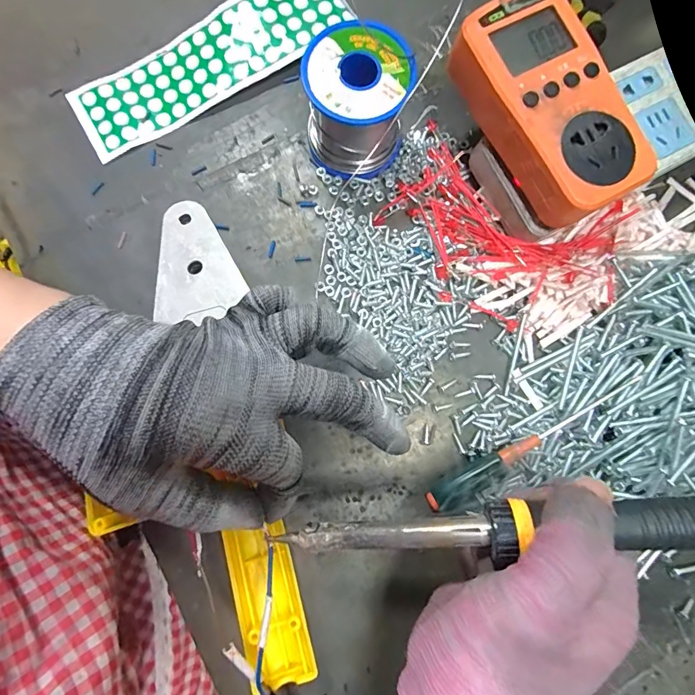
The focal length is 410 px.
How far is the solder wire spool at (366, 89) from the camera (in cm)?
26.8
